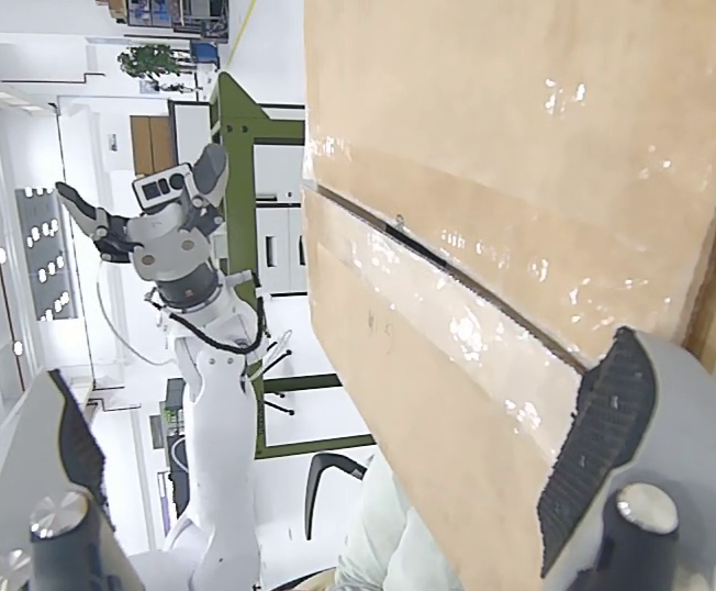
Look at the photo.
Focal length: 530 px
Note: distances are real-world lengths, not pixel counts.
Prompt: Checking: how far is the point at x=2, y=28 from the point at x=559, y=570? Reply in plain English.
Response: It's about 650.2 cm.

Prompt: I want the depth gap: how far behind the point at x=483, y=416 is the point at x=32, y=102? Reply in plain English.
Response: Just about 594.3 cm.

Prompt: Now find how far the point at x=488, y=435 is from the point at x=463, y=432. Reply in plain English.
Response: Best guess: 1.6 cm.

